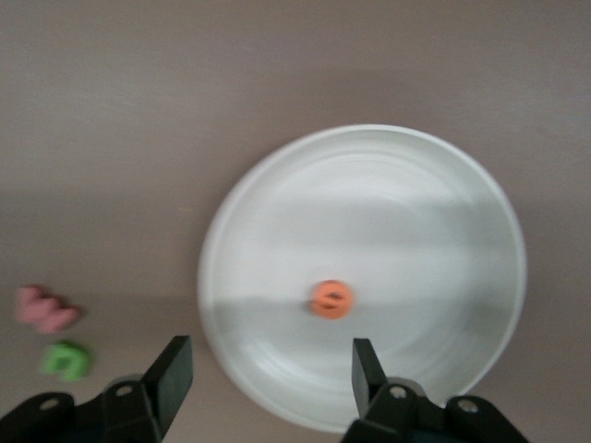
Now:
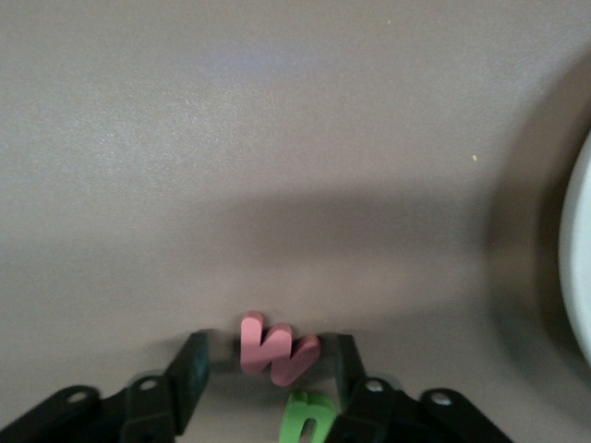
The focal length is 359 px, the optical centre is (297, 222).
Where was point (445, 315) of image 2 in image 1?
[161, 305]
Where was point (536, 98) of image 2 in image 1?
[225, 178]
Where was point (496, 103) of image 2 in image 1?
[199, 177]
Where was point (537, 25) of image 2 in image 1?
[228, 132]
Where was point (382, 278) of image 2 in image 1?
[121, 276]
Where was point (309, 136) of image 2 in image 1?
[78, 180]
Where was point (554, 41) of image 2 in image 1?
[239, 144]
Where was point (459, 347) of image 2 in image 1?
[169, 327]
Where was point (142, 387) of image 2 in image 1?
on the gripper
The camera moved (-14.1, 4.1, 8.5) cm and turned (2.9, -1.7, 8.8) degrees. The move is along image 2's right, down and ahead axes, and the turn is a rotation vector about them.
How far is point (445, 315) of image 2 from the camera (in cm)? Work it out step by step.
Match in image 1: (161, 305)
Lens distortion: small
Corrected for the turn = (161, 305) rotated by (-2.9, 1.7, -8.8) degrees = (187, 343)
Disparity in x = 187 - 445 = -258 px
Pixels from centre = 187 - 297 = -110 px
Depth = (focal length × move right - pixels from centre × move ahead) / disparity = (359 × (-14.1) - (-110) × 8.5) / (-258) = (-5061.9 - (-935)) / (-258) = -4126.9 / (-258) = 16.0 cm
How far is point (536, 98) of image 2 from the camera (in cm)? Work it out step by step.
Match in image 1: (225, 178)
Lens distortion: small
Corrected for the turn = (225, 178) rotated by (-2.9, 1.7, -8.8) degrees = (232, 207)
Disparity in x = 232 - 536 = -304 px
Pixels from centre = 232 - 297 = -65 px
Depth = (focal length × move right - pixels from centre × move ahead) / disparity = (359 × (-14.1) - (-65) × 8.5) / (-304) = (-5061.9 - (-552.5)) / (-304) = -4509.4 / (-304) = 14.8 cm
